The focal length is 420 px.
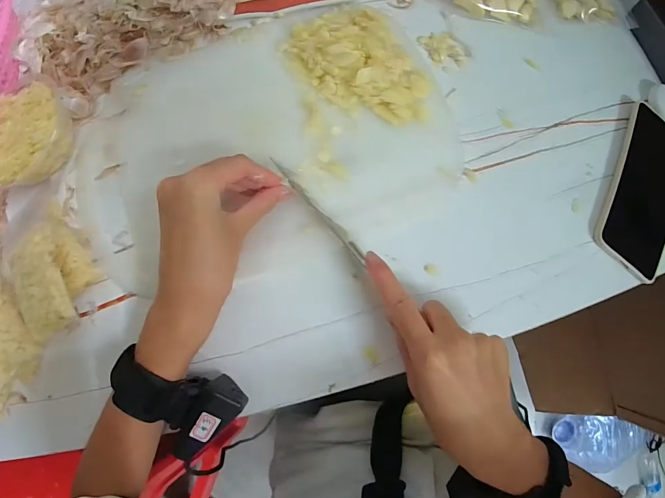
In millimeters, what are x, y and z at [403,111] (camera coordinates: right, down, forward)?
(58, -110, 319)

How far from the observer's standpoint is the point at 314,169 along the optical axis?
319 mm

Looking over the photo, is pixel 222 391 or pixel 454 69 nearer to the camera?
pixel 222 391

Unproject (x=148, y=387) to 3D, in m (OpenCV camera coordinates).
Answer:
(-0.124, 0.092, 0.252)

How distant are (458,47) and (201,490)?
0.956m

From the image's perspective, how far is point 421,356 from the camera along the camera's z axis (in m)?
0.238

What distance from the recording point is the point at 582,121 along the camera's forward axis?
0.323 m

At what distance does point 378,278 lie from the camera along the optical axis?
0.270 m

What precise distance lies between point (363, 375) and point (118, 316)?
0.206 metres

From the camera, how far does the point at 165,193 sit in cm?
24.4

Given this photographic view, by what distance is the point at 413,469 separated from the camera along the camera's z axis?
1.111 ft

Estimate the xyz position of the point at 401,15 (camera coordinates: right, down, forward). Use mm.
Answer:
(68, -217, 342)

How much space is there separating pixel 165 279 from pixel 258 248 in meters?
0.084

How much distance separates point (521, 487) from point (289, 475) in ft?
0.818

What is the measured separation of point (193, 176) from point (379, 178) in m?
0.141

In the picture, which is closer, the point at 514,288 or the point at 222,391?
the point at 222,391

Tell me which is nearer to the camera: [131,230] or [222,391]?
[222,391]

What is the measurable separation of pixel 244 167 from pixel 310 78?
11.1 cm

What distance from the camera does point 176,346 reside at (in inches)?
9.95

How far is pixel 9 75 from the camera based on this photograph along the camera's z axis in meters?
0.307

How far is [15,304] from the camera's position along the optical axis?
0.928 feet
